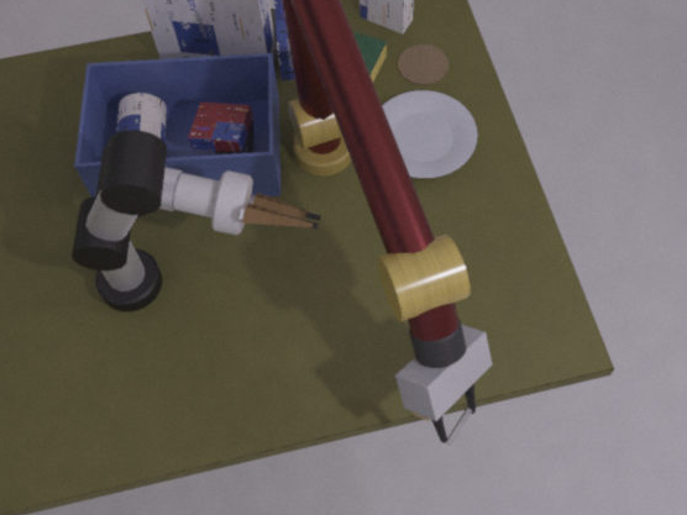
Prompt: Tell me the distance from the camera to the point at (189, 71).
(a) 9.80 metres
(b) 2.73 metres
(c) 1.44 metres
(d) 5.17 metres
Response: c

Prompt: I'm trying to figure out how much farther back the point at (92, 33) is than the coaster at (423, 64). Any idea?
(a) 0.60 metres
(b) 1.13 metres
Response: b

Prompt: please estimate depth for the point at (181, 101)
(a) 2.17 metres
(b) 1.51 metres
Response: b

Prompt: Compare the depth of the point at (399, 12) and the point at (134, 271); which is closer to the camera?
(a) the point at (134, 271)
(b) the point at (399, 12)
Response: a

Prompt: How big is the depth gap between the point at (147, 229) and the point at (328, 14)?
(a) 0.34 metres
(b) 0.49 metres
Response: a

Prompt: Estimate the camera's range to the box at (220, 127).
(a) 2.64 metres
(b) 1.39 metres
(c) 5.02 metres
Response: b

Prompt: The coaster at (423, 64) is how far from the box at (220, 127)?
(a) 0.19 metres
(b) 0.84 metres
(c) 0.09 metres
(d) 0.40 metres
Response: d

